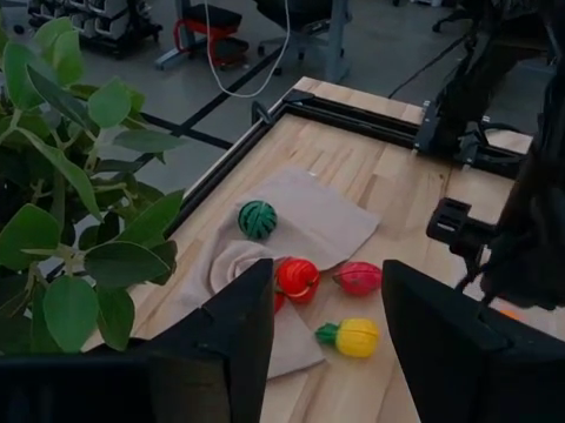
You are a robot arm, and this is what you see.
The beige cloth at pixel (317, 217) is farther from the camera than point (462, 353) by 598 mm.
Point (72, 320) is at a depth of 154 mm.
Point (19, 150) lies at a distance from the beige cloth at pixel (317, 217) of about 526 mm.
